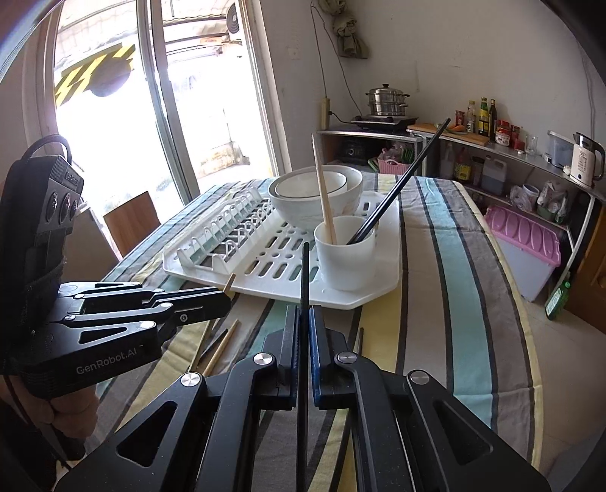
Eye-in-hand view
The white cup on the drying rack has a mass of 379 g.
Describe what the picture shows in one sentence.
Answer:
Black robotic grippers are held over a table with a striped cloth, where a white drying rack holds bowls and a cup of chopsticks, with a cluttered kitchen counter behind.
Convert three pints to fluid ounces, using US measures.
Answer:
48 fluid ounces
Given 20 inches, is point (256, 86) nearer the camera than that? Answer yes or no.
Answer:
no
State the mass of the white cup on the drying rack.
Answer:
The white cup has a mass of 379 g.
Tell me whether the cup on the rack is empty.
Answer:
No, it isn't
Which sits in front relative to the camera, point (399, 100) or point (199, 227)?
Answer:
Point (199, 227) is nearer.
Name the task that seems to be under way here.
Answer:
Putting chopsticks into a cup
What depth does the camera see the striped tablecloth located at (466, 303) at? A rough figure will do.
Answer:
Close to 9 inches.
